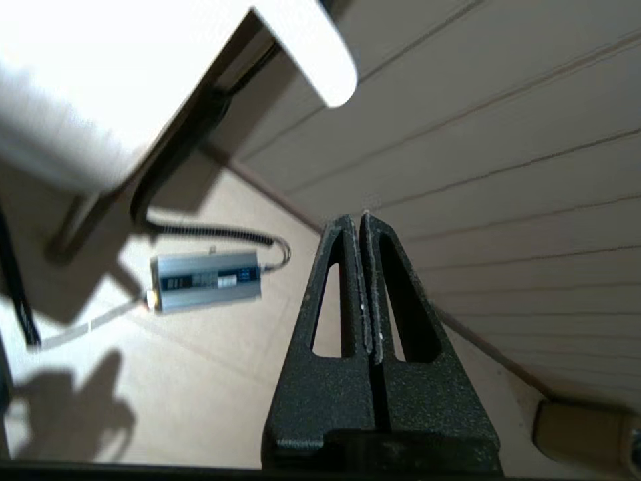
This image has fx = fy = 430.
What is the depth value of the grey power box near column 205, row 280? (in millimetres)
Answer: 988 mm
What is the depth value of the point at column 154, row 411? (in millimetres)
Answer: 911 mm
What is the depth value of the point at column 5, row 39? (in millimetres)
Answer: 119 mm
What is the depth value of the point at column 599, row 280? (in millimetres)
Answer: 875 mm
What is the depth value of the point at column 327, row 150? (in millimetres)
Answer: 864 mm
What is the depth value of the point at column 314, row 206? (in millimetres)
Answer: 1102 mm
